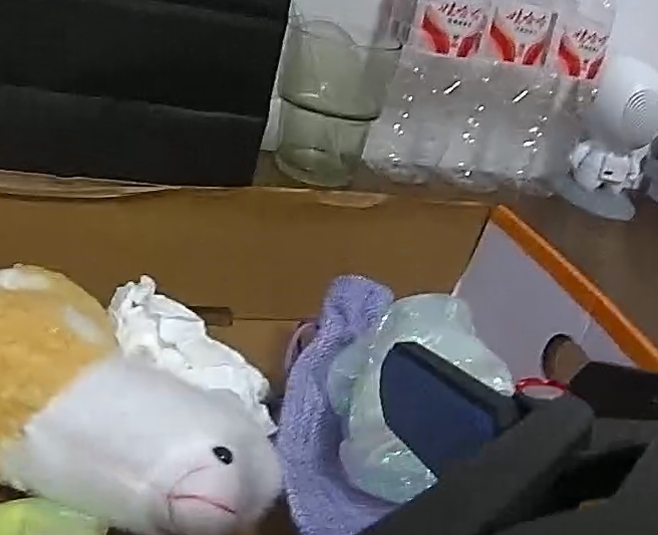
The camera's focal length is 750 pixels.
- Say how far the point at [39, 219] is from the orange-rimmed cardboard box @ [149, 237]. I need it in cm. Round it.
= 5
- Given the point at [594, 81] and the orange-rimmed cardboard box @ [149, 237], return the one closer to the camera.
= orange-rimmed cardboard box @ [149, 237]
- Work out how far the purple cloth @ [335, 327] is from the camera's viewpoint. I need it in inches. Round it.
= 12
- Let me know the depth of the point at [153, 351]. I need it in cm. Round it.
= 27
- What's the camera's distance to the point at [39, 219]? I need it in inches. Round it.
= 12
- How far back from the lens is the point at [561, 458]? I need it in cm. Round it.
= 9
